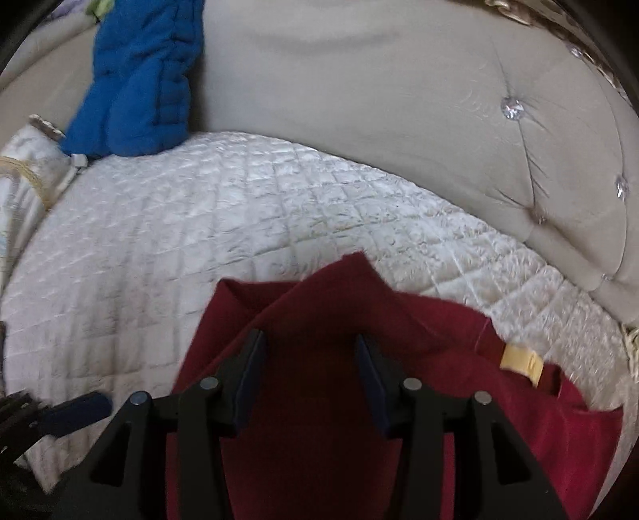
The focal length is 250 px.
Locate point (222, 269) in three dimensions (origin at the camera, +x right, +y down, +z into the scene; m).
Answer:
(-0.066, -0.003, 0.181)

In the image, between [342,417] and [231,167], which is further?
[231,167]

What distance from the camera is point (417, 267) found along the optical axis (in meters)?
0.177

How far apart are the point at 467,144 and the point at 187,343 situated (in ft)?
0.977

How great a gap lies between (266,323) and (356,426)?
7.1 centimetres

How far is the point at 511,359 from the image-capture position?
0.119 meters

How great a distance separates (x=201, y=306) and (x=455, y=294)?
0.190 metres

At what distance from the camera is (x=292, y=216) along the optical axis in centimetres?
21.0

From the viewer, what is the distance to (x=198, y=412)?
6.0 centimetres

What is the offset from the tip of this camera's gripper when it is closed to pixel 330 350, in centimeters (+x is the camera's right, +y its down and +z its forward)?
(1.0, 0.4, -0.5)

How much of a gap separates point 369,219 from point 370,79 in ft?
0.527

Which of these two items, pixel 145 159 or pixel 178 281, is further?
pixel 145 159

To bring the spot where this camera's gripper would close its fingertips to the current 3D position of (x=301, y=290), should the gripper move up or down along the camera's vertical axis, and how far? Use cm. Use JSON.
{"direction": "up", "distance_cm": 2.8}

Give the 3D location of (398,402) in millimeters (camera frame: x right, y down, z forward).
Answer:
(30, 43, 69)

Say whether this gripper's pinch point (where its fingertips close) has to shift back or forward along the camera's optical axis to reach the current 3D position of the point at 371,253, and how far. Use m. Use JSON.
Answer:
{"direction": "forward", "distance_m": 0.055}

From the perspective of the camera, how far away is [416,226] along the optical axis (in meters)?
0.203

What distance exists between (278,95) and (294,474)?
38.9 centimetres

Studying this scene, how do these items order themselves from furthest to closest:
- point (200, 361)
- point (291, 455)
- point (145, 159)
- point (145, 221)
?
1. point (145, 159)
2. point (145, 221)
3. point (200, 361)
4. point (291, 455)

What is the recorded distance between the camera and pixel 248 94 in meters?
0.292

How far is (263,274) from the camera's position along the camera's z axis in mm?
178

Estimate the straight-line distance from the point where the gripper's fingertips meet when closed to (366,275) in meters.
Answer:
0.047

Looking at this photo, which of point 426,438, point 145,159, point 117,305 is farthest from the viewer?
point 145,159

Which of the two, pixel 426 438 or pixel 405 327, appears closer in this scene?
pixel 426 438

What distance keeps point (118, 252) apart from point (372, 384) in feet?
0.829

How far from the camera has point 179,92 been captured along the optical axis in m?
0.265

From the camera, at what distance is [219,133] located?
363 mm

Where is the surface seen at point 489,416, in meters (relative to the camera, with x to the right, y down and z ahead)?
(0.058, 0.046, 0.052)
